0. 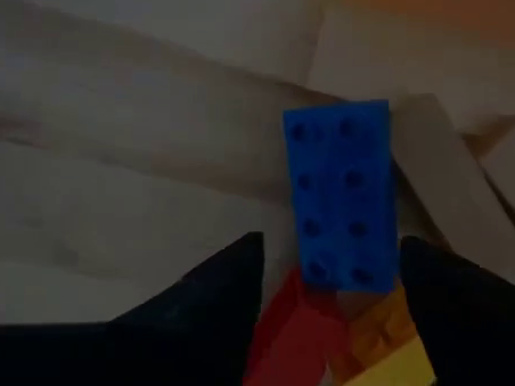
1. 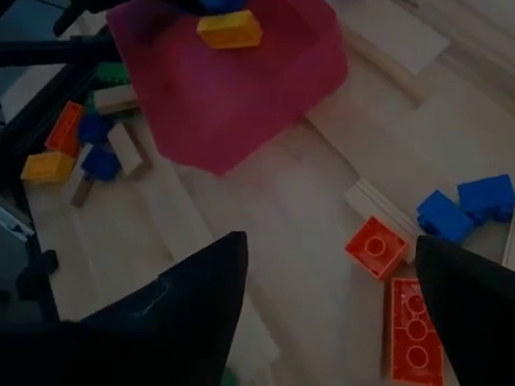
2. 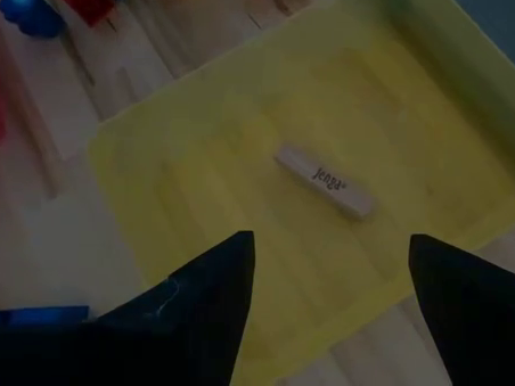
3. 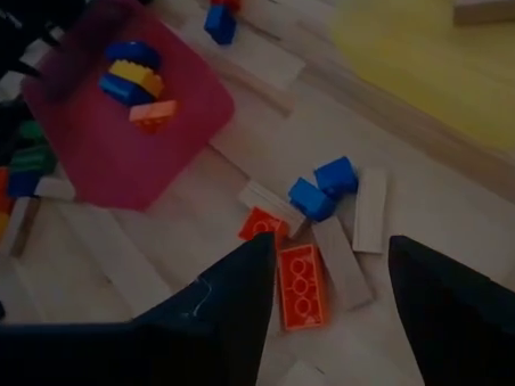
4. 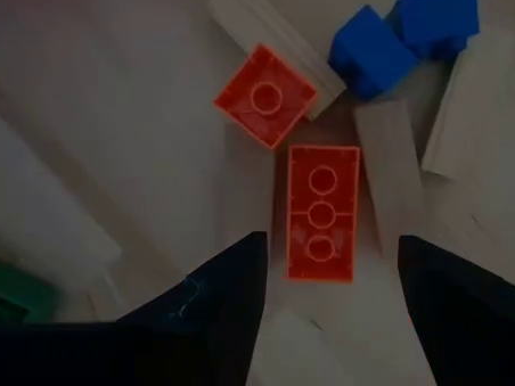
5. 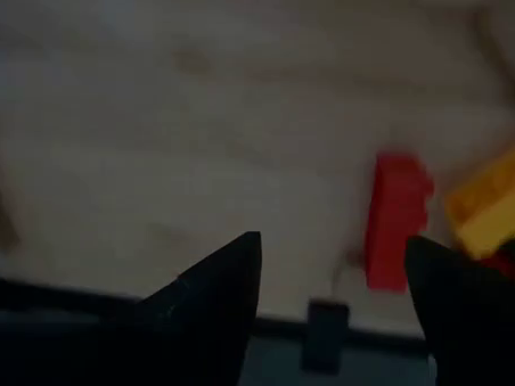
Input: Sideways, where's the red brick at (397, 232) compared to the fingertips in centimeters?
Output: 3.4 cm to the right
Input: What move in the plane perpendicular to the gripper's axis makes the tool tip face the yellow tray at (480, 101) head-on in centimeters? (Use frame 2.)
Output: 11.8 cm to the right, 1.7 cm up
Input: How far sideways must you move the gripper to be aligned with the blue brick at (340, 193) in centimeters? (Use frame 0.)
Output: 0.2 cm to the right
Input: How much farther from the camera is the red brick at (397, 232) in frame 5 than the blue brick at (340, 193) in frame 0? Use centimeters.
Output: 4.9 cm
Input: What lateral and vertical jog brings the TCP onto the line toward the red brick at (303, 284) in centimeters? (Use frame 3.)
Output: 0.9 cm to the left, 13.0 cm down
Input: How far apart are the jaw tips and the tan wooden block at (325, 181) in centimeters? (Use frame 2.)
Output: 14.5 cm
